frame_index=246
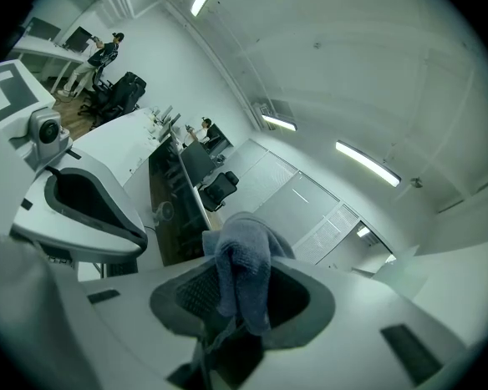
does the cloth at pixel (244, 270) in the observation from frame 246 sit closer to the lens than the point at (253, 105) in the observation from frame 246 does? yes
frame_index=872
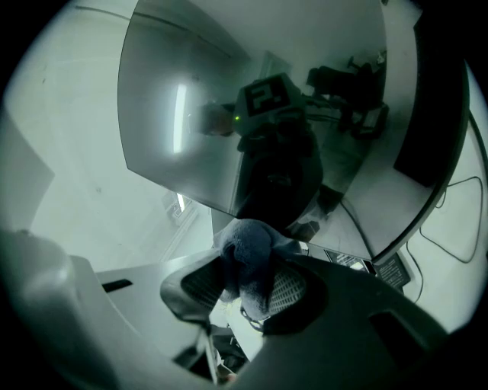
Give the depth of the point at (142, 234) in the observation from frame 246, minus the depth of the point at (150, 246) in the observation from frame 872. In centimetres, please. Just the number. -265
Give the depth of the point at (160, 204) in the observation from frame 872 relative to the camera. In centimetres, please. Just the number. 312
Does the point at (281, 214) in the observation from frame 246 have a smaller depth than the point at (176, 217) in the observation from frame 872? yes
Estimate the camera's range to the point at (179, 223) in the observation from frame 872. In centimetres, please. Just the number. 359
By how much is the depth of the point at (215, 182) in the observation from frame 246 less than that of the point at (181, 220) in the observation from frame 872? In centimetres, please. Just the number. 100
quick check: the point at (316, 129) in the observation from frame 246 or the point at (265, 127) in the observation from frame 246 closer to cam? point at (316, 129) in the observation from frame 246
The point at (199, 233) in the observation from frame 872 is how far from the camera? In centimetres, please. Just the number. 378
